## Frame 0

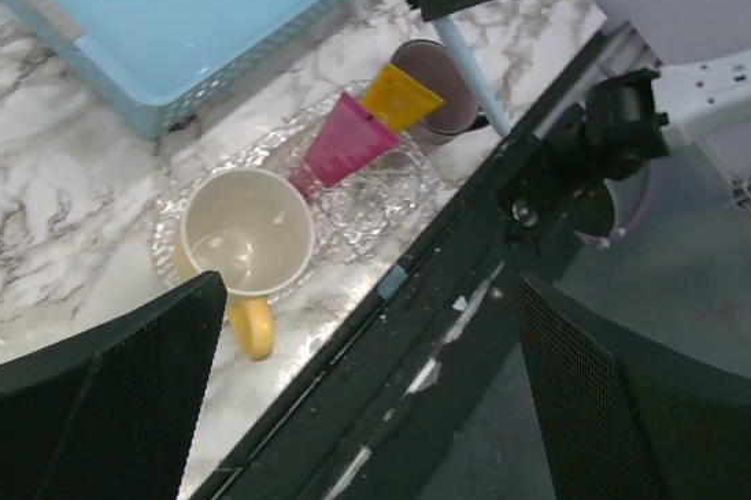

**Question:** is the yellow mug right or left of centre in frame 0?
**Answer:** left

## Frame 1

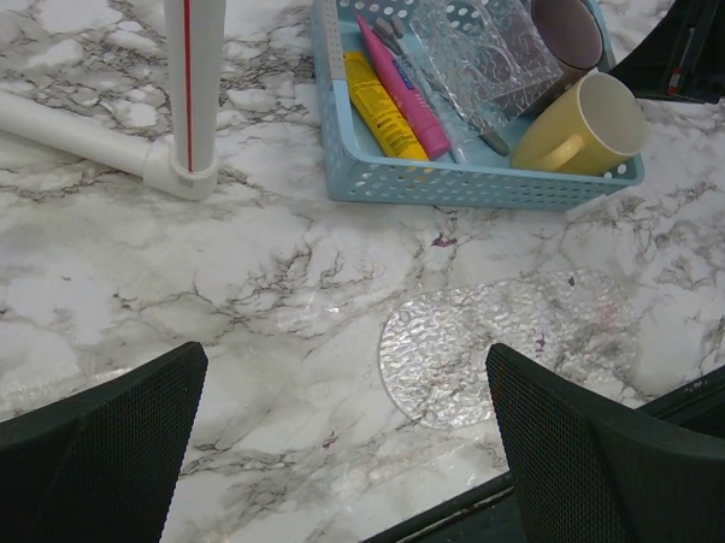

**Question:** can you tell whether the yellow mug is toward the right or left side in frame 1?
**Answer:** right

